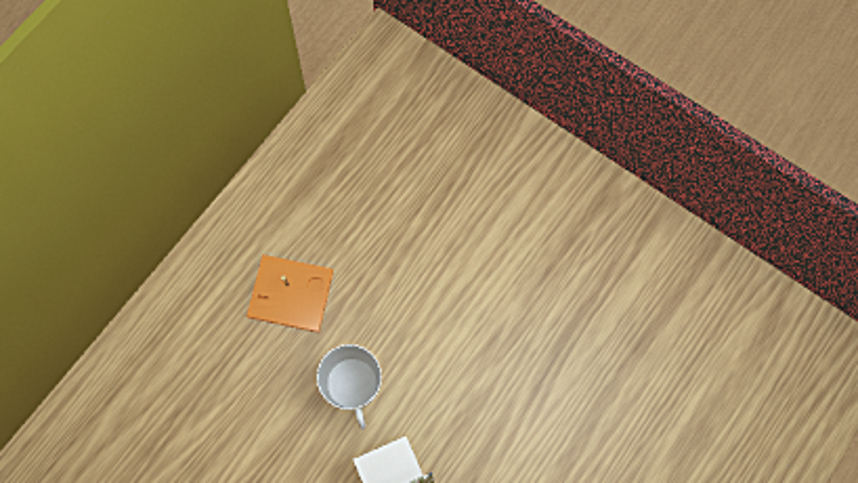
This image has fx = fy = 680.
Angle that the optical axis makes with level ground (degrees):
73
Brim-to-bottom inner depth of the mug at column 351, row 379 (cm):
11.6
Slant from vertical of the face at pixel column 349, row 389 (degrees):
90
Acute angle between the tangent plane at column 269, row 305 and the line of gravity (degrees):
87
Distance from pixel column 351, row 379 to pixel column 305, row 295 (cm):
16.7
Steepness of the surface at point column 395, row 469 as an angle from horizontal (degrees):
0
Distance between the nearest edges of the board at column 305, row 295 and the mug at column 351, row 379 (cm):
6.1
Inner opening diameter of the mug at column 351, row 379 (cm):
9.7
